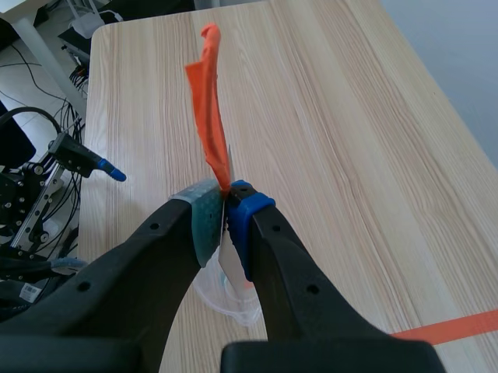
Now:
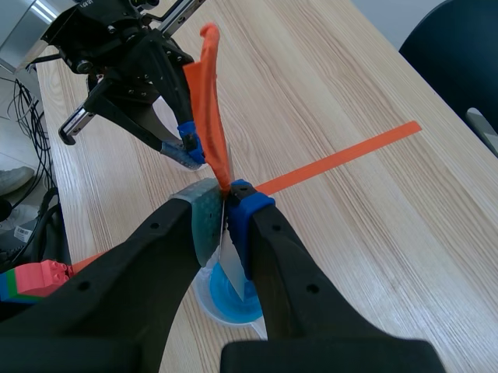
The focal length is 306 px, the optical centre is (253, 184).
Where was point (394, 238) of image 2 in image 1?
out of view
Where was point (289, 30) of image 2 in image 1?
[379, 137]
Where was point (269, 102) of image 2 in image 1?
[344, 231]
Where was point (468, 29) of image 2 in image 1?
out of view
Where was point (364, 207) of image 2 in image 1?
out of view
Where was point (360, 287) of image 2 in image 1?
out of view
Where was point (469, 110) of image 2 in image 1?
out of view
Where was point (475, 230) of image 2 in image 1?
out of view
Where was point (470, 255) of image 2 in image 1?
out of view
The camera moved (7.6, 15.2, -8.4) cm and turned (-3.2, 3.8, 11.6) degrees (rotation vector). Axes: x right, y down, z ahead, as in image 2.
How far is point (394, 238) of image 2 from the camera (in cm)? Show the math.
Match in image 1: out of view, so can't triangulate
Estimated depth ≈ 39.7 cm
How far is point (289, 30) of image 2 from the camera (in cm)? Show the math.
Match in image 1: (379, 137)
Lens distortion: small
With the camera's turn undone = (379, 137) rotated by (3.2, -3.8, -11.6) degrees = (344, 99)
Parallax in y = 99 - 30 = 69 px
Pixels from centre = 99 - 184 = -85 px
Depth = (focal length * move down - pixels from centre * move ahead) / parallax = (306 * 15.2 - (-85) * (-8.4)) / 69 = (4651.2 - 714) / 69 = 3937.2 / 69 = 57.1 cm
